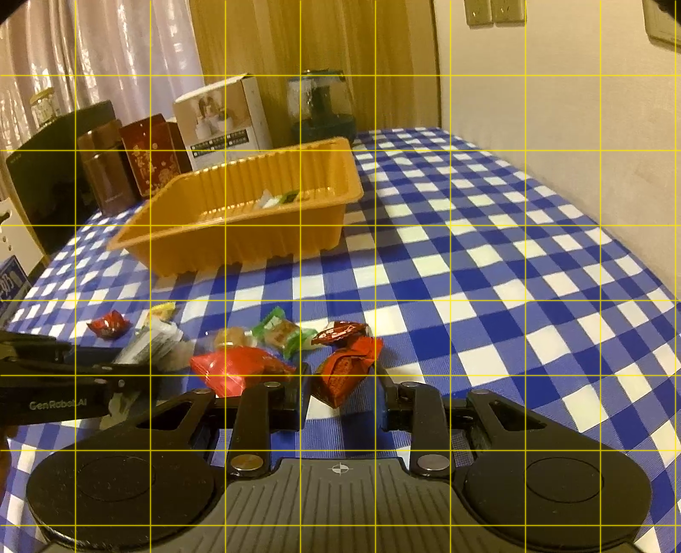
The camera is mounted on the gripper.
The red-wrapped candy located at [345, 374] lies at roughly 5.5 inches from the camera.
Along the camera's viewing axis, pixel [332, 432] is 6.8 inches out.
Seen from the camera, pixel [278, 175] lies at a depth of 16.8 inches.
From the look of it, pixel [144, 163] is 20.0 inches from the camera.
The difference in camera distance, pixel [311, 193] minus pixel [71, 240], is -2.5 inches.
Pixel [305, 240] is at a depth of 11.9 inches.
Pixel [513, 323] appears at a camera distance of 8.4 inches.
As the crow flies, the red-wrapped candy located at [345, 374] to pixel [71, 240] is 27.0 inches.
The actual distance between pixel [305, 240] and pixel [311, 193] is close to 5.9 inches.
